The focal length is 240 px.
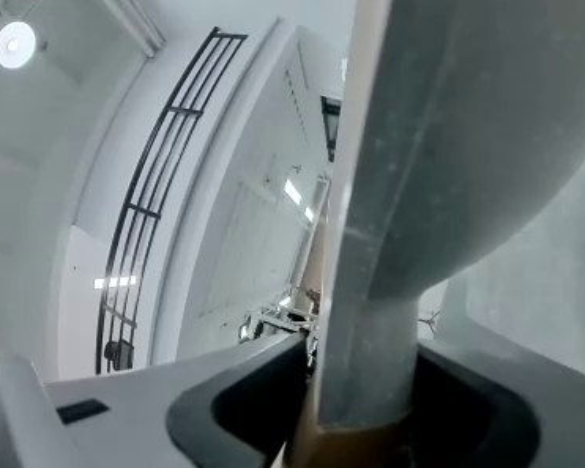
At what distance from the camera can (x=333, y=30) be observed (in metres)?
2.307

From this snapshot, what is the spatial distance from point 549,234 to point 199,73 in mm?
3726

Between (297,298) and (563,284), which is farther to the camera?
(297,298)

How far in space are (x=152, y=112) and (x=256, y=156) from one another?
1531 millimetres

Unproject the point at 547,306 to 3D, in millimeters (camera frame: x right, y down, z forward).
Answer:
(347, 109, 207)

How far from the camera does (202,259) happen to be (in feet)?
8.465

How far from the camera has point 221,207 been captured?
2648 millimetres

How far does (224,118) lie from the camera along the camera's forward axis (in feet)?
8.046

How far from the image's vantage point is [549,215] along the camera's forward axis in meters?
0.238

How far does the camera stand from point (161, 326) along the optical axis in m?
2.478

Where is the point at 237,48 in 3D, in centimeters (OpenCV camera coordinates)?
(-84.9, -244.3, 274.7)

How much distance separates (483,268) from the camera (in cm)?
41.6

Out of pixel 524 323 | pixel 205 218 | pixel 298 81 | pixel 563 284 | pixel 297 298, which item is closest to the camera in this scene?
pixel 563 284

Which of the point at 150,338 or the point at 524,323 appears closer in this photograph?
the point at 524,323

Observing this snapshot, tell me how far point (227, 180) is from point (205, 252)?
0.814 m

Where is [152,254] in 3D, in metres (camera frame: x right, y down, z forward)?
(-1.508, 0.220, 2.493)

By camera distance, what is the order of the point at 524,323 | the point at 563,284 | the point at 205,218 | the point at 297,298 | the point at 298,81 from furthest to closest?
1. the point at 297,298
2. the point at 298,81
3. the point at 205,218
4. the point at 524,323
5. the point at 563,284

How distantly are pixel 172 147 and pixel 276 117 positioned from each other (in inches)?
59.10

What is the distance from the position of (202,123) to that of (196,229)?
1123 millimetres

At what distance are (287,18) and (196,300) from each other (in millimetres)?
3519

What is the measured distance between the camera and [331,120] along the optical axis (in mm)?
4364

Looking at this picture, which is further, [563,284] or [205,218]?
[205,218]

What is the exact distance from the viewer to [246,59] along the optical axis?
2430mm
